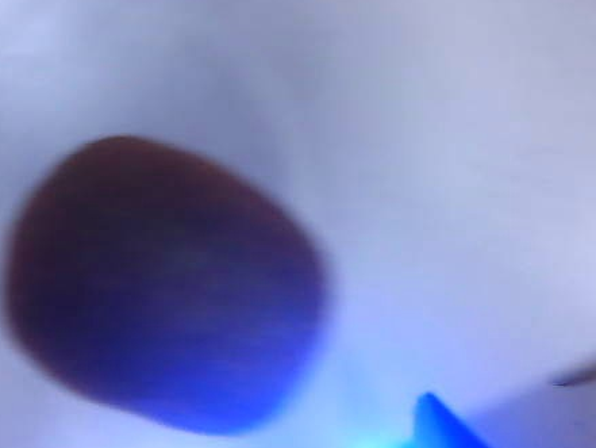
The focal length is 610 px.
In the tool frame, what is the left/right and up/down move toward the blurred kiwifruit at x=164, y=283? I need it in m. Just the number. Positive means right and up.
-0.012, -0.032
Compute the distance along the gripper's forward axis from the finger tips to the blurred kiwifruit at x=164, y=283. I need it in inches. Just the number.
2.5
